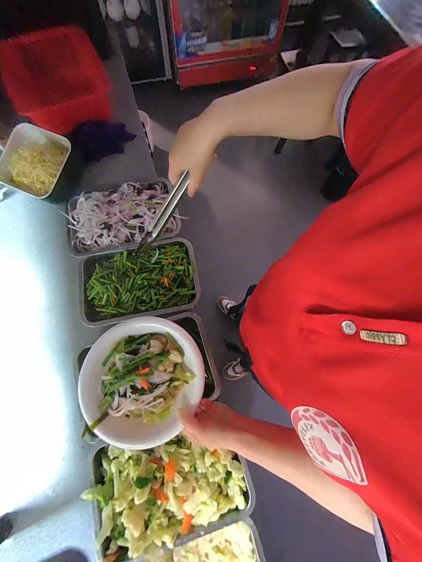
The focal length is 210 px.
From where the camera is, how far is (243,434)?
351 mm

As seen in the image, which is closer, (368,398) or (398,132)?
(368,398)

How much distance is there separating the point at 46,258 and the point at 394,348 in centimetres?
75.4

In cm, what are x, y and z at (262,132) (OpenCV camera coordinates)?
(8.0, -23.1, 33.2)

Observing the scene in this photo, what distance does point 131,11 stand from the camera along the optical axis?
50.22 inches

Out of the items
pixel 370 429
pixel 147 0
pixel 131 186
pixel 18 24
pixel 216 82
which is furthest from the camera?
pixel 216 82

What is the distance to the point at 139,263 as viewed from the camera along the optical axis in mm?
573

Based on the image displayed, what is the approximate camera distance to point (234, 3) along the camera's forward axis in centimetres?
127.1

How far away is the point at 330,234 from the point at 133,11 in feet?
6.52

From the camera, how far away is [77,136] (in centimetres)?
62.4

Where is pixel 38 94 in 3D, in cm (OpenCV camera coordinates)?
(-58.2, -62.8, 71.6)

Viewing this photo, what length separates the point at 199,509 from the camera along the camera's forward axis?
397mm

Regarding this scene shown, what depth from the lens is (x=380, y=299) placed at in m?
0.16

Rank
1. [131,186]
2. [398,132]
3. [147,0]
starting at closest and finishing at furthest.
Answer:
[398,132], [131,186], [147,0]

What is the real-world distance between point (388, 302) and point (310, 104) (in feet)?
0.99

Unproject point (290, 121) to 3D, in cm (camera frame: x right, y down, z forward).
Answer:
(11.9, -23.8, 31.8)

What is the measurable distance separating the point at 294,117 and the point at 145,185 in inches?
17.51

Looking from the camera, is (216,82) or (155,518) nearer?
(155,518)

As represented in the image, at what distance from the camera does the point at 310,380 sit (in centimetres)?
19.1

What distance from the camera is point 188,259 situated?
0.57m

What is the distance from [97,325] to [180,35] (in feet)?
6.19

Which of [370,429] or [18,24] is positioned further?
[18,24]

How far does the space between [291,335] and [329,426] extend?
0.265 ft
